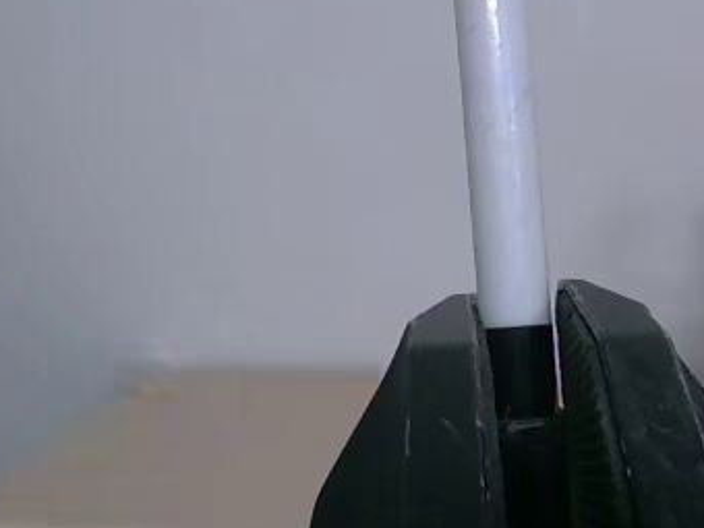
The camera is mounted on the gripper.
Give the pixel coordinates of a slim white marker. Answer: (491,52)
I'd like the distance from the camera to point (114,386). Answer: 26.2 inches.
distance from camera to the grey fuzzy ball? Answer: This image doesn't seem to have a grey fuzzy ball in it.
